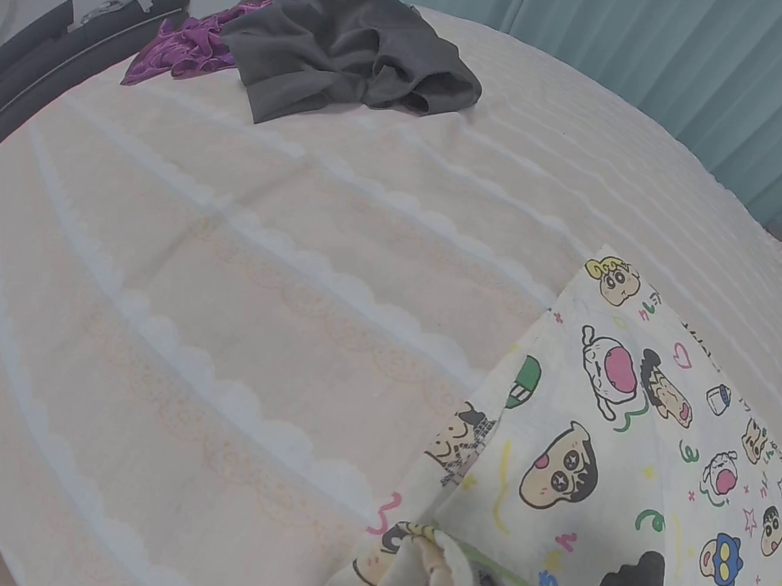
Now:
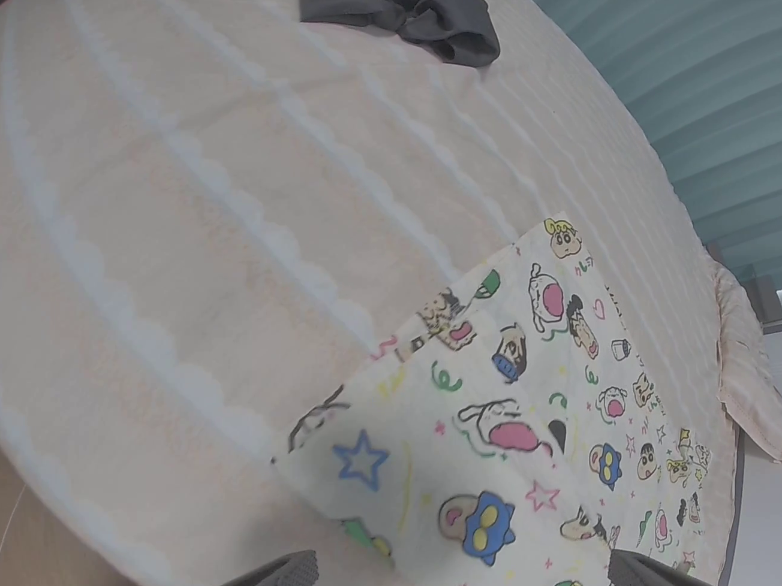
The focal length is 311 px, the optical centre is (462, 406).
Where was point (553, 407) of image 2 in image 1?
[642, 534]
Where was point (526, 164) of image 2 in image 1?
[545, 201]
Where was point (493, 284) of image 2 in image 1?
[531, 376]
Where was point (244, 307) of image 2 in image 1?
[206, 494]
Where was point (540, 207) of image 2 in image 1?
[575, 248]
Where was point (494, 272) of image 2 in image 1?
[530, 359]
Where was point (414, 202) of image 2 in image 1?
[403, 296]
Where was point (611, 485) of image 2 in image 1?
[730, 584]
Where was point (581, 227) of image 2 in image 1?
[633, 257]
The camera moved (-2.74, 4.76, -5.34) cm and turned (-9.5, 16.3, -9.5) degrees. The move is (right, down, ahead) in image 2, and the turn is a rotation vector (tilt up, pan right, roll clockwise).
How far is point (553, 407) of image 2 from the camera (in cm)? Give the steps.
In image 1: (642, 534)
Lens distortion: too large to triangulate
Depth by eye ≈ 21.3 cm
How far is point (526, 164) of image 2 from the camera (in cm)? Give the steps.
In image 1: (545, 201)
Lens distortion: too large to triangulate
Depth by eye ≈ 26.7 cm
